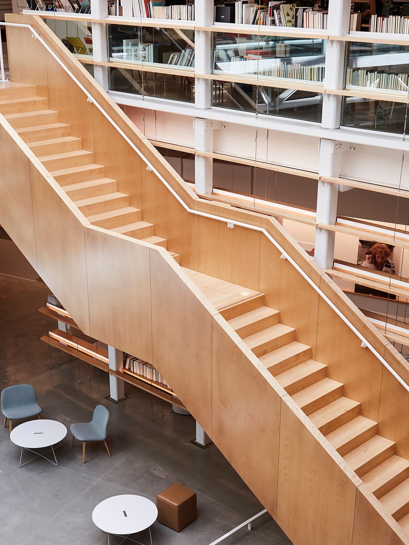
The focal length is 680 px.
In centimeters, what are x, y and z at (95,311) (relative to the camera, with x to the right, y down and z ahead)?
(-143, 51, 886)

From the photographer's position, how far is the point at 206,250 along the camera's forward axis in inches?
373

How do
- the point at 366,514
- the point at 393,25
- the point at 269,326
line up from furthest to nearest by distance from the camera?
the point at 269,326 > the point at 393,25 > the point at 366,514

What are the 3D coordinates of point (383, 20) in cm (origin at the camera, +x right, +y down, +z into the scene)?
(197, -277, 744)

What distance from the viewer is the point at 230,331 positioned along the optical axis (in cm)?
719

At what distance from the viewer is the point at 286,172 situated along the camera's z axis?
8.82 m

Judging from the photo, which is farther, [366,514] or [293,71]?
[293,71]

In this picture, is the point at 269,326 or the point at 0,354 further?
the point at 0,354

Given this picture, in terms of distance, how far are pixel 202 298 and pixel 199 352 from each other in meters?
0.64

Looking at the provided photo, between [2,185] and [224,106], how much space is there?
10.8ft

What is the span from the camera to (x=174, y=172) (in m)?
9.62

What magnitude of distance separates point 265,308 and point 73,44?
527 cm

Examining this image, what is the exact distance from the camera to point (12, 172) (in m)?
9.32

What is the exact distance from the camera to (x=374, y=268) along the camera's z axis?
877 cm

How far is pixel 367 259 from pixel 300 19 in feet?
13.8

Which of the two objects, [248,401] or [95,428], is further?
[95,428]

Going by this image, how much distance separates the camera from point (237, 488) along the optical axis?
903cm

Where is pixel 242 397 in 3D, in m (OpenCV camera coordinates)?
(0.40, 1.34, 7.23)

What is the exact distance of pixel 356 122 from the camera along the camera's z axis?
7.91 m

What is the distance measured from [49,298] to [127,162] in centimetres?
320

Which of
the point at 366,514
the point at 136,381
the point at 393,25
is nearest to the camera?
the point at 366,514

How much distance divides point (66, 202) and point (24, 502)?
391 cm

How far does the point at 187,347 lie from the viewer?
7.78 metres
